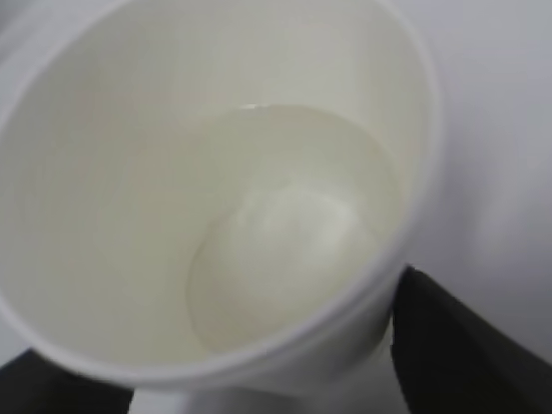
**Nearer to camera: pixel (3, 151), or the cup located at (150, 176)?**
pixel (3, 151)

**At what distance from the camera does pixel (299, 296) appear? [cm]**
14.2 cm

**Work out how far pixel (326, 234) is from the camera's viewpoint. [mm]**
147 mm

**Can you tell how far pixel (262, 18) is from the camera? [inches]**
4.2 in

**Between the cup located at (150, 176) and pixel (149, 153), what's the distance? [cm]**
0.6 cm

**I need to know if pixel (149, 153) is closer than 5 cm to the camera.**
nope

